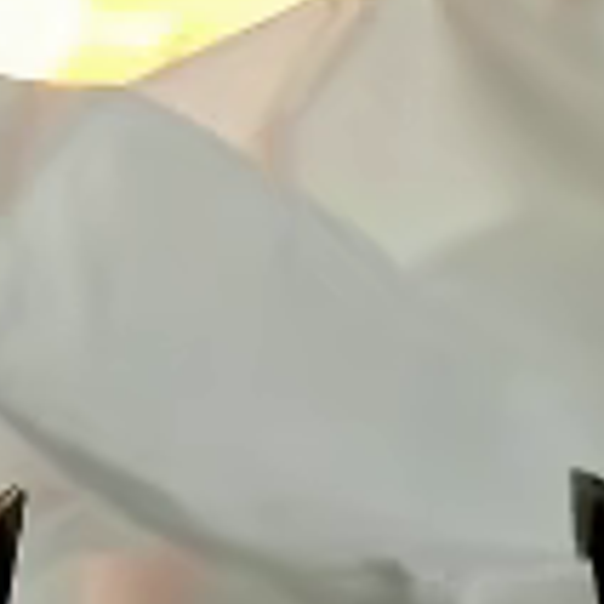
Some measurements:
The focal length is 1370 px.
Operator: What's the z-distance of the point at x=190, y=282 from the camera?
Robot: About 15.6 inches from the camera.
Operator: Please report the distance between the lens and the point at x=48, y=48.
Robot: 15.0 inches, roughly.
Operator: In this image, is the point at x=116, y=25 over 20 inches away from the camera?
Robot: No
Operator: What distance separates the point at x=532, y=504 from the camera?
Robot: Approximately 17.0 inches.
